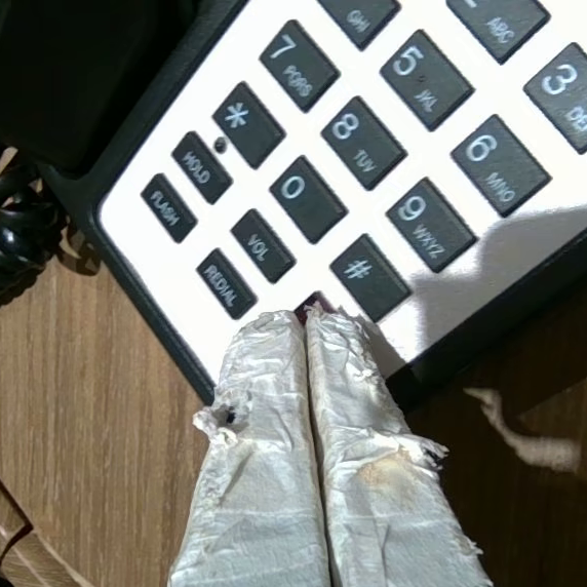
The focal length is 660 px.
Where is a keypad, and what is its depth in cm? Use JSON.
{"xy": [357, 137], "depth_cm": 12.4}
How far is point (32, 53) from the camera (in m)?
0.133
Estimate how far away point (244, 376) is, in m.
0.105
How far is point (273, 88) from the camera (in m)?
0.132
